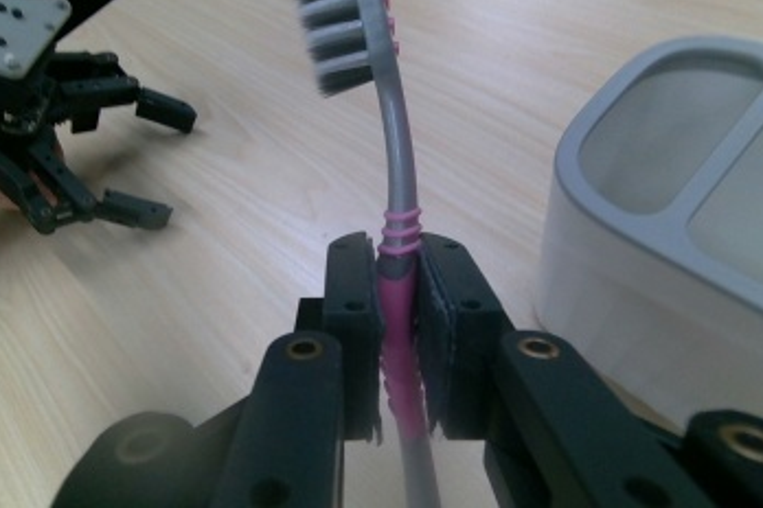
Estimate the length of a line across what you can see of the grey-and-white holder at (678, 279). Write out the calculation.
True size ≈ 13.6 cm
Edges: (675, 40), (675, 421)
Size in pixels = 421 - 40 = 381 px
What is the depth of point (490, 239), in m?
0.25
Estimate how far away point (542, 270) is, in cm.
18.6
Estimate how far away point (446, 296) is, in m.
0.08
